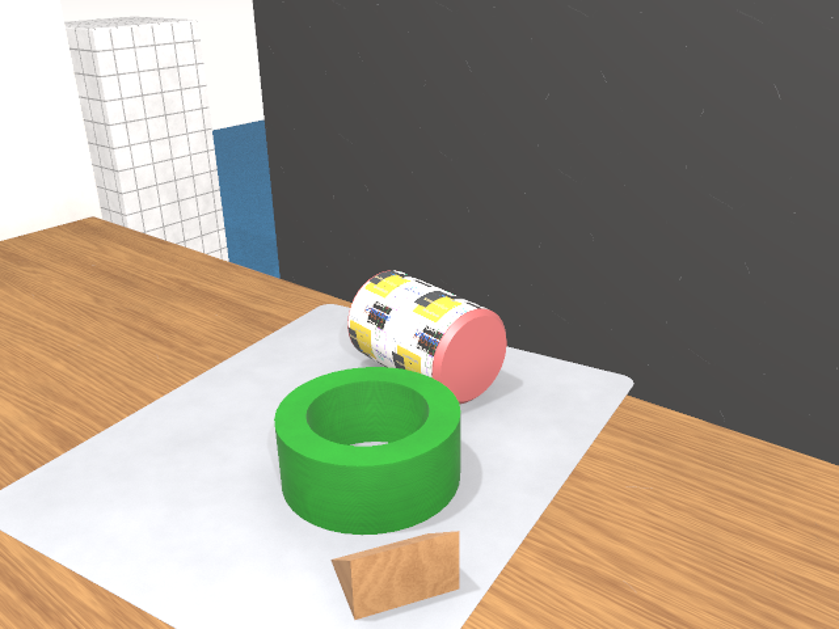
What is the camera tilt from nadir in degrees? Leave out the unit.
65
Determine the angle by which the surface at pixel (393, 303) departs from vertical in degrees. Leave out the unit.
54
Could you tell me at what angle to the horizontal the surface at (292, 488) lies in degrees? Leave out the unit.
90
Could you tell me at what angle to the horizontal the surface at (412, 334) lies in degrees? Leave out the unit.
60
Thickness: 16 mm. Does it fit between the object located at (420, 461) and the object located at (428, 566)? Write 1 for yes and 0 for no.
0
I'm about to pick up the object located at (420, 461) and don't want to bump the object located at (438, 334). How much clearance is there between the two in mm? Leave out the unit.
20
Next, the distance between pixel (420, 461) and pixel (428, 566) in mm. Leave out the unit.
64
